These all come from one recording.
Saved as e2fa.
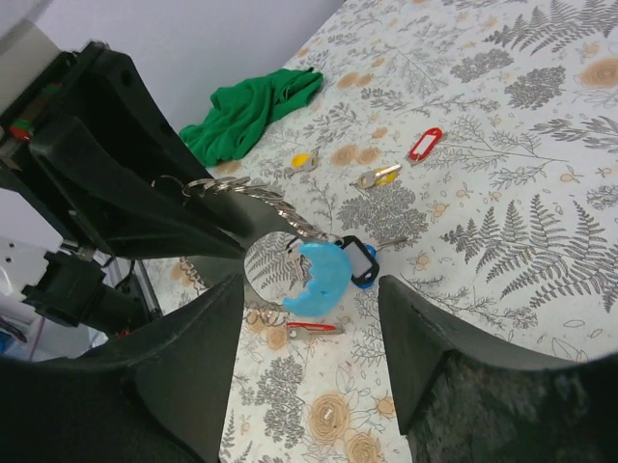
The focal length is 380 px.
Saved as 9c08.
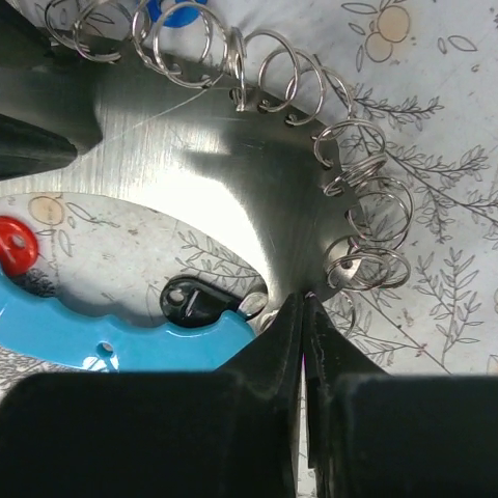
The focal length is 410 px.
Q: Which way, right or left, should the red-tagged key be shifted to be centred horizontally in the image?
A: Right
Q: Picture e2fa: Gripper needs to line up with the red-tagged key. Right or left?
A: Right
